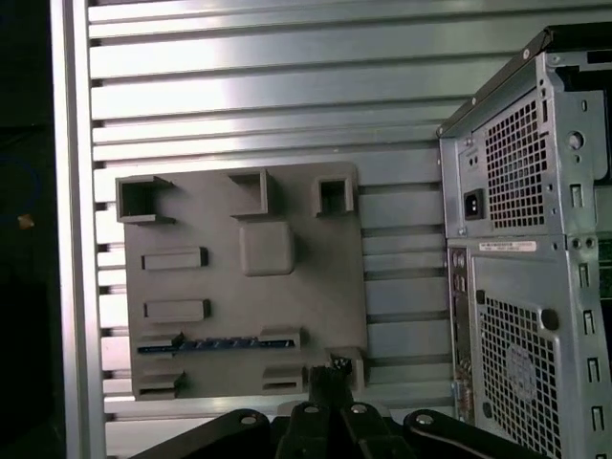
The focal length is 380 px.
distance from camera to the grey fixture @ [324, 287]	34.6 cm
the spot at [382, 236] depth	35.3 cm
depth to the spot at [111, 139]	36.1 cm
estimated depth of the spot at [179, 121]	35.9 cm
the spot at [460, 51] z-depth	35.3 cm
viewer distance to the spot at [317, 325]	34.5 cm
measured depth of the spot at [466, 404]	30.7 cm
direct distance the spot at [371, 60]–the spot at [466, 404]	31.5 cm
